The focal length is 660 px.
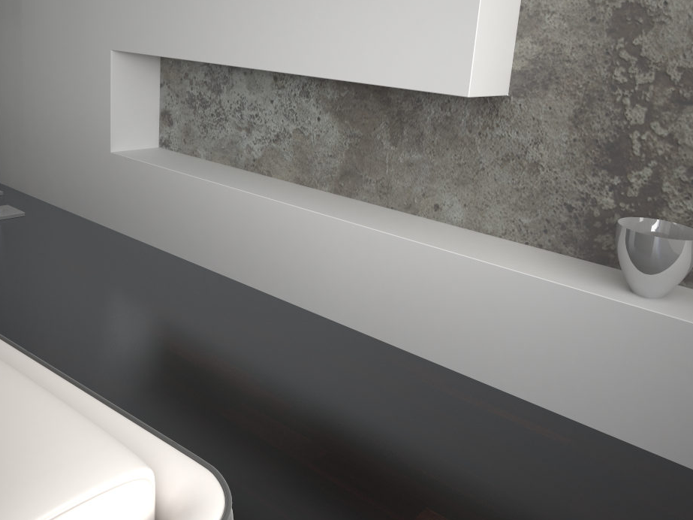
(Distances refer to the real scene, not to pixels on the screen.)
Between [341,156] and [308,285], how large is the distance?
538mm

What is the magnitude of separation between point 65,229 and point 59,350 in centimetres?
127

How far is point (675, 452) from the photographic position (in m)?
1.82

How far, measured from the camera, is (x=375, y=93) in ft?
8.11

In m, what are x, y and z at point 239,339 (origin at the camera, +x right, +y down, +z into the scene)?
(-0.36, 0.26, 2.27)

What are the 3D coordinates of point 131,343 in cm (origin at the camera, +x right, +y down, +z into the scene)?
(-70, 27, 217)

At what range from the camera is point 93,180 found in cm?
327

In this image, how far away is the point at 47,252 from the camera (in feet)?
9.45

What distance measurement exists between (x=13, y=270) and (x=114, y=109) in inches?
35.3

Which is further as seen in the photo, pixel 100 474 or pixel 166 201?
pixel 166 201

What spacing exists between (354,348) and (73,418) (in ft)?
5.71

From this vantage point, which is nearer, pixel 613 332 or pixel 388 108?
pixel 613 332

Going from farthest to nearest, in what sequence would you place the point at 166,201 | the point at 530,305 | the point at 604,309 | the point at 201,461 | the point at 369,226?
the point at 166,201, the point at 369,226, the point at 530,305, the point at 604,309, the point at 201,461

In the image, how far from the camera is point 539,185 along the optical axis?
2164 millimetres

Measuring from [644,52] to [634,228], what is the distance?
20.2 inches

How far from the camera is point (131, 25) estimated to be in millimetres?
2848

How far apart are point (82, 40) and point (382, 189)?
1717 mm

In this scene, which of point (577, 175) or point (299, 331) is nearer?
point (577, 175)

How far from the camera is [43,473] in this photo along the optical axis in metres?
0.49

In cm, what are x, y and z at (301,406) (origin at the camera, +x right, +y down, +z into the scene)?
(-13, 41, 191)

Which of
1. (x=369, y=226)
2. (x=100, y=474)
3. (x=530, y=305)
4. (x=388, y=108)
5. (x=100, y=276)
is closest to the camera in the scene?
(x=100, y=474)

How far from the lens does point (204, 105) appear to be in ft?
10.1

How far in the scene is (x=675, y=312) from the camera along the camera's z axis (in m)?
1.77
